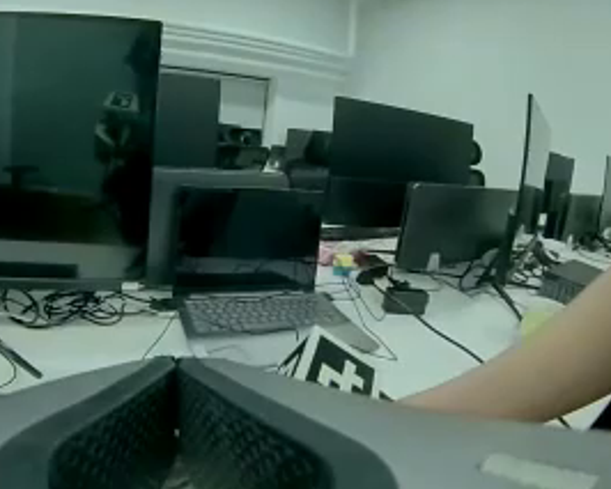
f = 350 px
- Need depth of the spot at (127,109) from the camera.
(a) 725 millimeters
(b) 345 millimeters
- b
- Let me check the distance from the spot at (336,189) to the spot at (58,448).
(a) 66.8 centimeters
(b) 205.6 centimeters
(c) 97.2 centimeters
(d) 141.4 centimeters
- c
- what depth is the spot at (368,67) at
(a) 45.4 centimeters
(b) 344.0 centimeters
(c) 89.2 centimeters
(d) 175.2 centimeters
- b
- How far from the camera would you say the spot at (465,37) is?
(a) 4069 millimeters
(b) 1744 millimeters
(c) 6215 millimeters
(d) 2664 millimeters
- d
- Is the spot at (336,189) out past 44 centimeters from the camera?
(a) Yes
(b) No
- a
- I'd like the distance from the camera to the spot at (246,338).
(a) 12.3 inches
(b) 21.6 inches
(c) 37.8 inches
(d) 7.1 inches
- b
